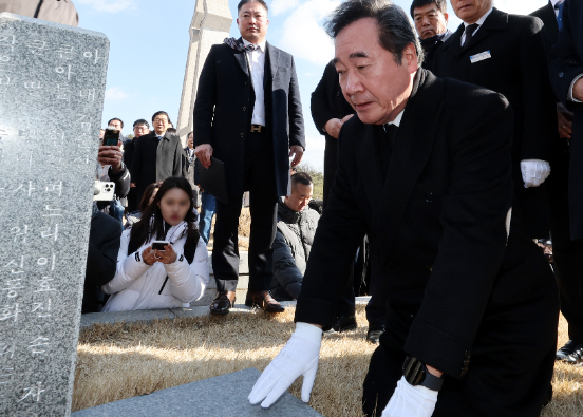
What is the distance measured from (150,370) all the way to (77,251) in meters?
1.16

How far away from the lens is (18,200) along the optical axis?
1455 mm

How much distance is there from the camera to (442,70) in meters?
3.08

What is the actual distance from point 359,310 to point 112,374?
2.58 meters

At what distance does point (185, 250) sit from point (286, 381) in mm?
2330

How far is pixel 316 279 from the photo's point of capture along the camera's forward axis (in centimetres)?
206

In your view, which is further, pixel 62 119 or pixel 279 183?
pixel 279 183

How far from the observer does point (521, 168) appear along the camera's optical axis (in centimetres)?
254

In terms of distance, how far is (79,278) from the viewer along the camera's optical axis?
4.98ft

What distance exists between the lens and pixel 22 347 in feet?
4.65

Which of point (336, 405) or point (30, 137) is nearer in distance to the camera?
point (30, 137)

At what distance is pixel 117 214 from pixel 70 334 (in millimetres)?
5167

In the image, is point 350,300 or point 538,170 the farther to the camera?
point 350,300

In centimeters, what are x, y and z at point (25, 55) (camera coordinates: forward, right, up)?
(153, -89, 52)

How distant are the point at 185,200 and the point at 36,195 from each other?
2.59 metres

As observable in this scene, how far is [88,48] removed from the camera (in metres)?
1.63

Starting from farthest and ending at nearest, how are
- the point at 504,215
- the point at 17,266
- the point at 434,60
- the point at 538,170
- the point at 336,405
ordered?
the point at 434,60, the point at 538,170, the point at 336,405, the point at 504,215, the point at 17,266

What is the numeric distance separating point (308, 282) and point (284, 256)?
2.92m

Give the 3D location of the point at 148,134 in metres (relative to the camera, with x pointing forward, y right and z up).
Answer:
(7.79, -2.43, 1.26)

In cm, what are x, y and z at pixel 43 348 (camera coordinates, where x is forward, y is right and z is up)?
(145, -79, -45)

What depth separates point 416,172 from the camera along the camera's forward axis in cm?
184

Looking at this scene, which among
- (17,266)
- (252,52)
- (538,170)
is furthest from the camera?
(252,52)

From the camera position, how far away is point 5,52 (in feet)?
4.92
